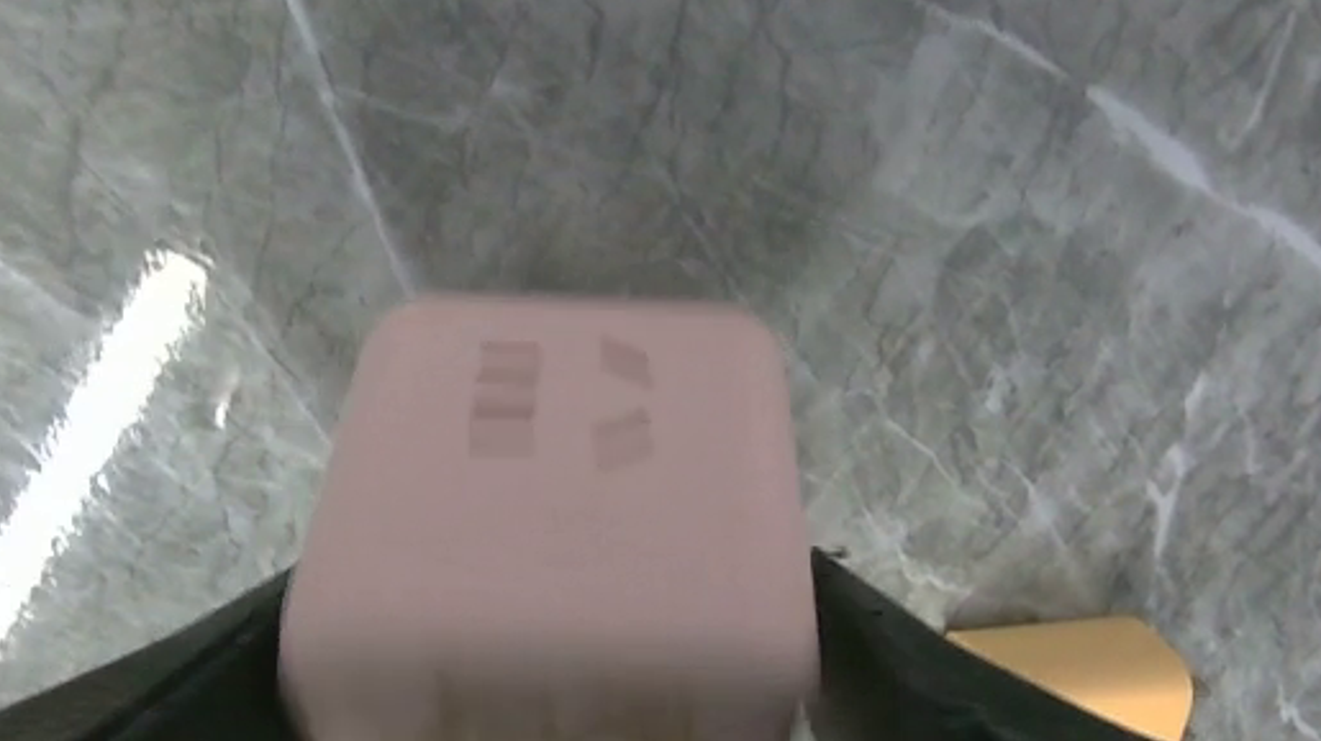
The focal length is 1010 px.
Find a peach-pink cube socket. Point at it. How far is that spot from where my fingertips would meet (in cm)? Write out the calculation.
Where the fingertips would meet: pixel (567, 584), depth ~ 14.9 cm
Peach-pink cube socket: pixel (552, 632), depth ~ 10.8 cm
Ahead = object depth - fingertip depth = 10.8 - 14.9 = -4.1 cm
Right of the fingertips ~ 0.0 cm
Down from the fingertips ~ 0.0 cm
Total distance = sqrt(ahead**2 + right**2 + down**2) = sqrt((-4.1)**2 + 0.0**2 + 0.0**2) = 4.1 cm
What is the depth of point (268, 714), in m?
0.12
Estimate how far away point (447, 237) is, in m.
0.16
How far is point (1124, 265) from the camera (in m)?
0.19
